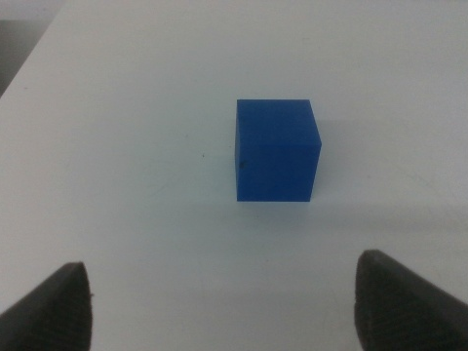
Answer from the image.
Does reaching the blue cube mean moving the hand left or right? Right.
Does the TCP fall short of the blue cube after 10 centimetres along its heading? Write 1 for yes and 0 for no. 1
